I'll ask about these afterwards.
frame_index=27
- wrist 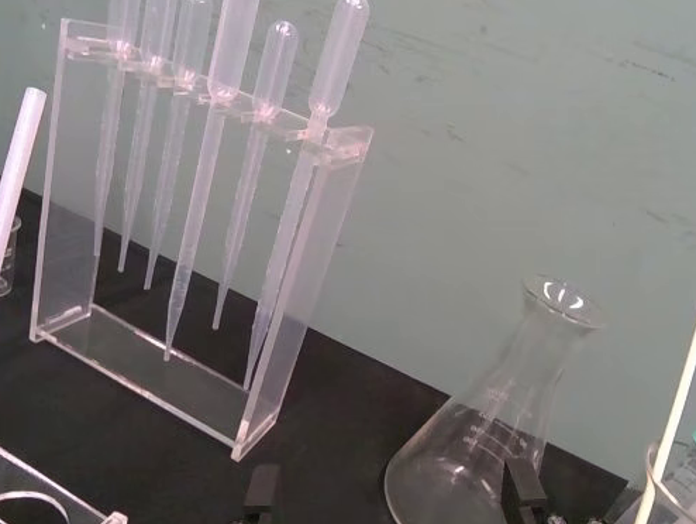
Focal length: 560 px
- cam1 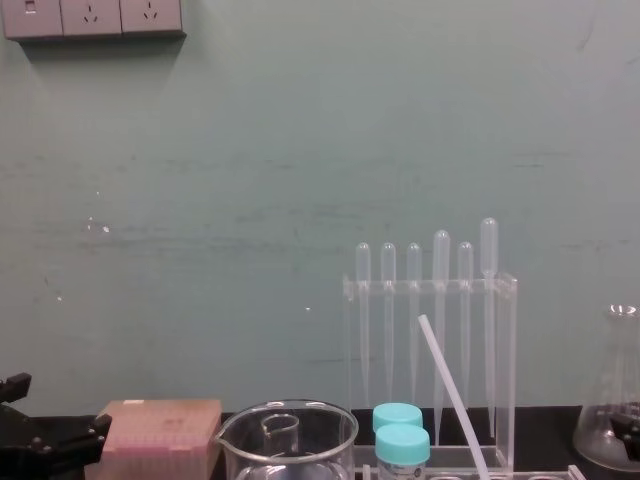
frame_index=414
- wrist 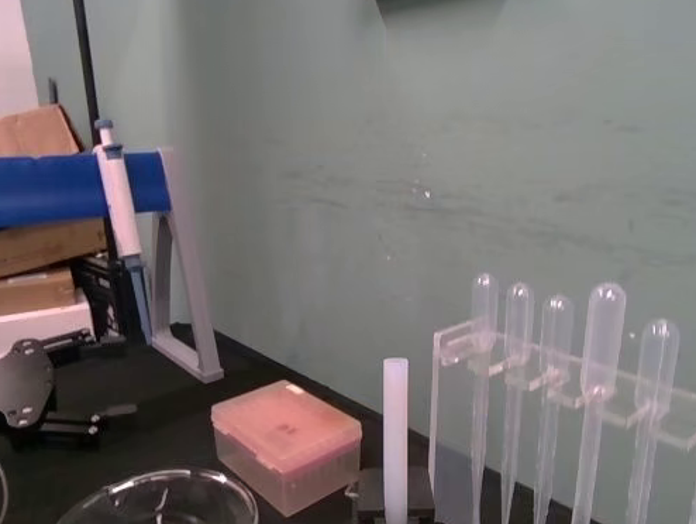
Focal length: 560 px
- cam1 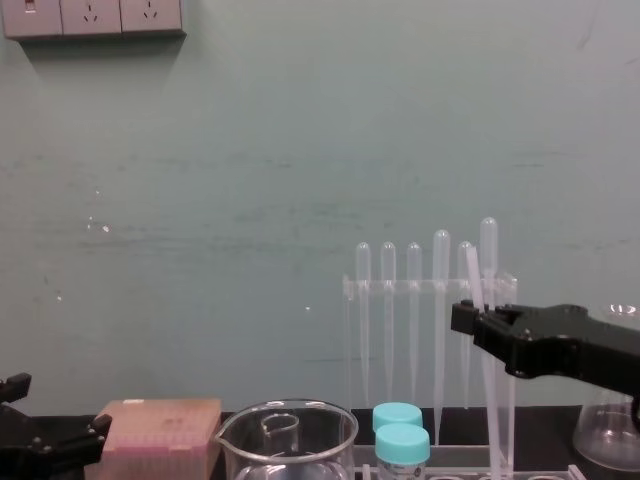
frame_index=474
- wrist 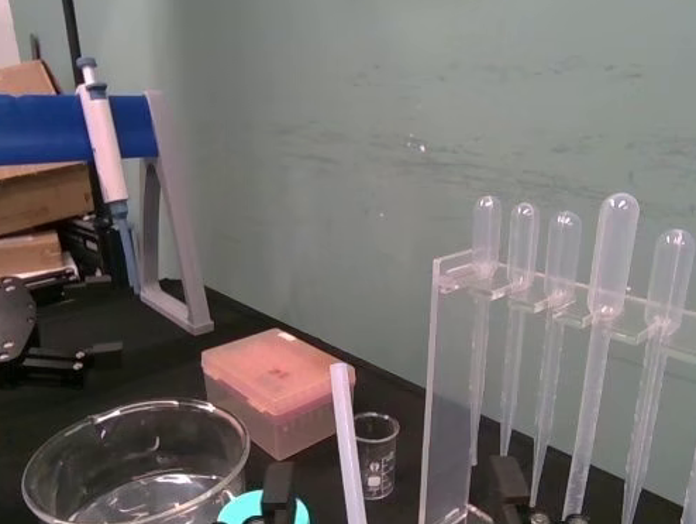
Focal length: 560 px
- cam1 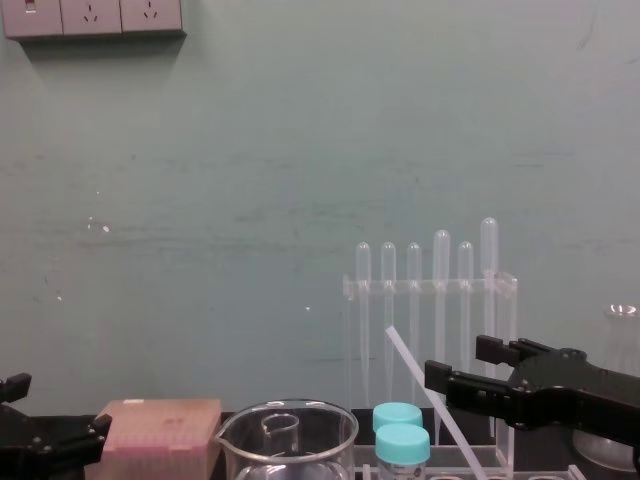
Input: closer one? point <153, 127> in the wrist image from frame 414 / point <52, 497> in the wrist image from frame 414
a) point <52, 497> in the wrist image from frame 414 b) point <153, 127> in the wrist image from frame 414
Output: a
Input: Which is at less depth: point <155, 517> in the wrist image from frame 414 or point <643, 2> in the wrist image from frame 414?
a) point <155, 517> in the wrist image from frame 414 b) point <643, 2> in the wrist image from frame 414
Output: a
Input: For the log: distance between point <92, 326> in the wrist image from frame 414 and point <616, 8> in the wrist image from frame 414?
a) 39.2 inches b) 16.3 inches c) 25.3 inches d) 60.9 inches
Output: d
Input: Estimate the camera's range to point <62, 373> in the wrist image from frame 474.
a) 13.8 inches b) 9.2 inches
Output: a
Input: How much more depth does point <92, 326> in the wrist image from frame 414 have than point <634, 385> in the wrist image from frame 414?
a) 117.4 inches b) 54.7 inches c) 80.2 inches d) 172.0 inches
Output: b
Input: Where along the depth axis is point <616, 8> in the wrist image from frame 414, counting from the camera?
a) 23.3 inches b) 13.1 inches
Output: a
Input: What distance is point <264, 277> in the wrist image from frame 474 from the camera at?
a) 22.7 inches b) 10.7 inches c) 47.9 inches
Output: c
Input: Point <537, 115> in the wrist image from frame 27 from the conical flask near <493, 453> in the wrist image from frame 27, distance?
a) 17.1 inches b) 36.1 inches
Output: a
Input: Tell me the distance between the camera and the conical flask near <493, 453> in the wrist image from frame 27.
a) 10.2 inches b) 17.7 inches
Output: a
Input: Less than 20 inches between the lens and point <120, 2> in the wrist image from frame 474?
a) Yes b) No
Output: b
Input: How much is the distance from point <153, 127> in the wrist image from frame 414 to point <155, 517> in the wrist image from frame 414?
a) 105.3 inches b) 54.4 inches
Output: b
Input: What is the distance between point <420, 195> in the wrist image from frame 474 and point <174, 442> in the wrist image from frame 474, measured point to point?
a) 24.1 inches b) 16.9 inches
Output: a
